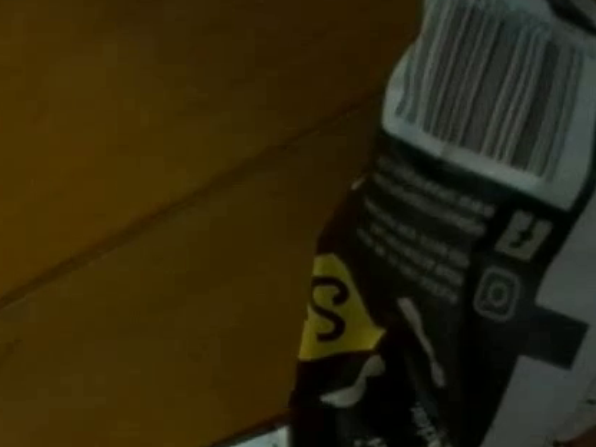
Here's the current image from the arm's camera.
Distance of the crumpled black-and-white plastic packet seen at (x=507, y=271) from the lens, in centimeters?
Depth: 19.2 centimeters.
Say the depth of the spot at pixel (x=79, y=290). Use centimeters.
Roughly 27.9 centimeters.
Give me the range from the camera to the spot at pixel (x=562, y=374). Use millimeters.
199 millimeters or so.
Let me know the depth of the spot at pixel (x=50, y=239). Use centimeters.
Approximately 27.7 centimeters.
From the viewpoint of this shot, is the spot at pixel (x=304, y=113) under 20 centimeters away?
no
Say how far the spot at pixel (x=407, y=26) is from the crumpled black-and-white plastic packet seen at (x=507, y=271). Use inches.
Looks like 3.4 inches.
